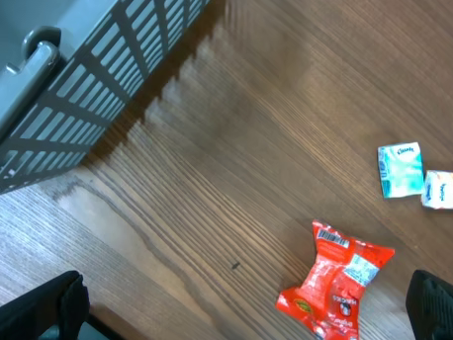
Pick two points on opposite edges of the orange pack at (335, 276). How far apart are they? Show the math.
True size ≈ 13.8 cm
Opposite edges: (313, 332), (351, 238)
Apparent size = √((351 − 313)² + (332 − 238)²) = 101 px
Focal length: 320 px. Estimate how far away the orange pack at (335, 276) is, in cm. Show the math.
Distance = focal length × true size / apparent size = 320 × 13.8 / 101 = 43.7 cm
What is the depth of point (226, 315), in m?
0.440
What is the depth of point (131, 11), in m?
0.216
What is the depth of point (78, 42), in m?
0.189
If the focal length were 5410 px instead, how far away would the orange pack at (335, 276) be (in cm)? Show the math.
Distance = focal length × true size / apparent size = 5410 × 13.8 / 101 = 739.2 cm
